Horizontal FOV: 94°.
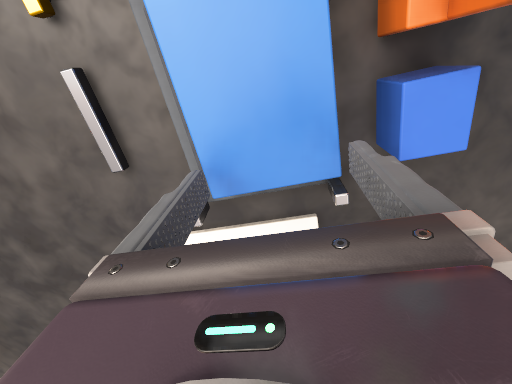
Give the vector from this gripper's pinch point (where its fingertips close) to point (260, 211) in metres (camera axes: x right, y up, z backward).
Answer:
(-0.008, -0.039, -0.098)

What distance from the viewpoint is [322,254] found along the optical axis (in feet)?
0.21

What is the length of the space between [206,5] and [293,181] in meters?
0.14

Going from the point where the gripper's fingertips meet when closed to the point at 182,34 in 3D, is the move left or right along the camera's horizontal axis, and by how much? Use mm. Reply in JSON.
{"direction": "left", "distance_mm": 65}

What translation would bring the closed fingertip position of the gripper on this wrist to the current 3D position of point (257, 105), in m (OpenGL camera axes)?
(-0.013, 0.051, -0.002)

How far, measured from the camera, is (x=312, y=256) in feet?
0.21

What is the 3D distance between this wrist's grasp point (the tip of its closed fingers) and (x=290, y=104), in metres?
0.05

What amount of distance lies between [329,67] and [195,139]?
11.7cm

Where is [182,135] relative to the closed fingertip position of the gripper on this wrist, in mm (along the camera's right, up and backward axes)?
(-83, 37, -41)

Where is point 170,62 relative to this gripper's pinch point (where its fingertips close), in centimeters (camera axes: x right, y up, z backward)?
(-7.7, 7.9, 0.8)

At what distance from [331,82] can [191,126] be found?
0.11 metres

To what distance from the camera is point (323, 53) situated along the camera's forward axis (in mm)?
168

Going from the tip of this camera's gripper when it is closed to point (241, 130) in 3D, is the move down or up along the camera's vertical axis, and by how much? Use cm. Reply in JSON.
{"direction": "up", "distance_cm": 3.4}

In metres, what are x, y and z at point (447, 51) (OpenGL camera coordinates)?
(0.158, 0.116, -0.199)

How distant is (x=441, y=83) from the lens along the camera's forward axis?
16.6 cm

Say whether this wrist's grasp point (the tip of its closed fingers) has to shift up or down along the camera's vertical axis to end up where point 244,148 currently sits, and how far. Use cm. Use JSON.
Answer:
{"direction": "up", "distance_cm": 2.1}

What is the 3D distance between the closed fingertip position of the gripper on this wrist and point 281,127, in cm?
3.8

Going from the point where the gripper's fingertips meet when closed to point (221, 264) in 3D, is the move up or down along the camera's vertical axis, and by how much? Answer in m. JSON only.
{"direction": "down", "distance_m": 0.037}

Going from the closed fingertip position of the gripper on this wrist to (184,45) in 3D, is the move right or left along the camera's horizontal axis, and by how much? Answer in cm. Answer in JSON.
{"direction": "left", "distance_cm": 6.5}

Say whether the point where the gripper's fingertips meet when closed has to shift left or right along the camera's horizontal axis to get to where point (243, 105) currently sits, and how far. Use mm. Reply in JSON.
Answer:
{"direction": "left", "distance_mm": 23}
